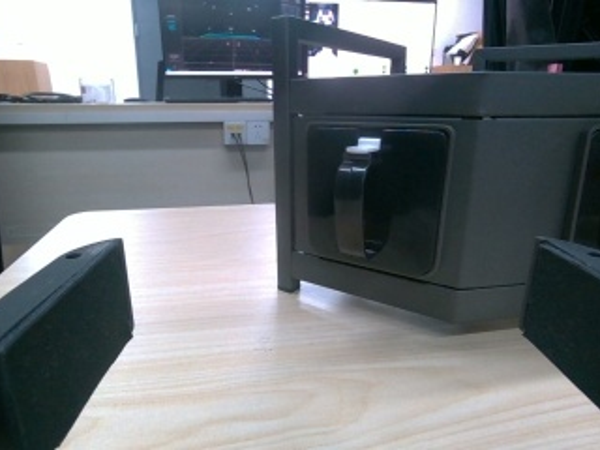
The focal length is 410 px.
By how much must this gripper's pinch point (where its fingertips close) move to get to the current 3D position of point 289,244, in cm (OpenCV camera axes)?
(-1.2, 0.4, 13.9)

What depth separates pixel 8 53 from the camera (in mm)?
3522

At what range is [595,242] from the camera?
0.686ft

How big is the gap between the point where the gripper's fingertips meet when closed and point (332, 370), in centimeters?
9.6

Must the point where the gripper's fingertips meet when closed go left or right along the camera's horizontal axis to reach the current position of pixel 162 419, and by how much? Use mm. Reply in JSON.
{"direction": "left", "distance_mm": 59}

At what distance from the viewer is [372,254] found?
0.21m

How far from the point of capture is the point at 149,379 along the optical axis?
7.01 inches

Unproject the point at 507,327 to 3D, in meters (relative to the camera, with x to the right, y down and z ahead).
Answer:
(0.115, 0.057, 0.230)

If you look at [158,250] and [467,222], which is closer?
[467,222]

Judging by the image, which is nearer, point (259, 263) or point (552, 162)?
point (552, 162)

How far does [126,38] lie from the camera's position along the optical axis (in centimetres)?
329.5

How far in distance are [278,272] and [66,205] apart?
155.8 cm

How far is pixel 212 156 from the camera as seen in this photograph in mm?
1599

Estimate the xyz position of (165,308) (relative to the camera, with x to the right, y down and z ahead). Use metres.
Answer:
(-0.080, 0.050, 0.241)

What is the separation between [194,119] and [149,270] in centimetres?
135.2

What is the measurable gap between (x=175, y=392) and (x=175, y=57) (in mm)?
1823

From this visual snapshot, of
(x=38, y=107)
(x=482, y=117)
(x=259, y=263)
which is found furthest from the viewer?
(x=38, y=107)

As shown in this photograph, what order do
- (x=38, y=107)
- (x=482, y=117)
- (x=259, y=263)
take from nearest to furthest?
(x=482, y=117)
(x=259, y=263)
(x=38, y=107)

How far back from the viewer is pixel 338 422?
157 mm

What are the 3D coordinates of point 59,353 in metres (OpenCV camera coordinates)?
(-0.040, 0.021, 0.066)

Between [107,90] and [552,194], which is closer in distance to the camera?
[552,194]

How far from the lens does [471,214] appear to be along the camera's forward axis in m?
0.19

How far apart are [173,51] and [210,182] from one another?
0.61 metres

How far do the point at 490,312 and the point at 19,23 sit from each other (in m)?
4.46

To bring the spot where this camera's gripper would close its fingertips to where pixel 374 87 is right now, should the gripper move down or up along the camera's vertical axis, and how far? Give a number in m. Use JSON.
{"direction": "up", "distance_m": 0.075}

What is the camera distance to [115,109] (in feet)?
4.80

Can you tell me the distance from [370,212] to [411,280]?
45 mm
